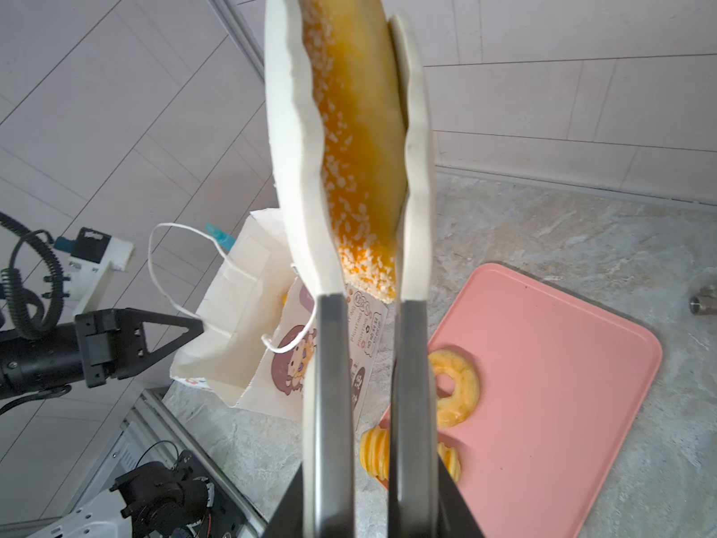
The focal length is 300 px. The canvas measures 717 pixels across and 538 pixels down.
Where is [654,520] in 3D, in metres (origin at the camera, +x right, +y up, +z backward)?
(0.339, -0.267, -0.311)

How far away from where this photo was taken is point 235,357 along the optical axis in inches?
16.29

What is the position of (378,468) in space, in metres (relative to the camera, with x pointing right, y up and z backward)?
(0.030, -0.266, -0.411)

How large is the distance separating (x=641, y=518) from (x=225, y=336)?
54.5 cm

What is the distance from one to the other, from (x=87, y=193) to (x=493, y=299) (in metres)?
0.738

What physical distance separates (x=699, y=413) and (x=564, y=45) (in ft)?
1.529

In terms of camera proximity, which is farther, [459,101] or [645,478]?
[459,101]

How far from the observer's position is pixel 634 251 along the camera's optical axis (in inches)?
17.58

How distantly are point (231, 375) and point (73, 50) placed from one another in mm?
552

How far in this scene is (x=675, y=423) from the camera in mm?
341

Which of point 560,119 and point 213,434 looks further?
point 213,434

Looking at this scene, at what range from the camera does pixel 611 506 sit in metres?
0.330

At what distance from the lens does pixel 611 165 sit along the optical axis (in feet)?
1.617

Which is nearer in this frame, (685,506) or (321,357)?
(321,357)

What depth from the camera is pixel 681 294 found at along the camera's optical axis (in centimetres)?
39.9

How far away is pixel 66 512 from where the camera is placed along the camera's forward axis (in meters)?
0.659

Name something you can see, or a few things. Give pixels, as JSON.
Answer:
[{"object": "sprinkled bun", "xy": [356, 139]}]

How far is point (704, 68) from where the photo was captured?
351mm
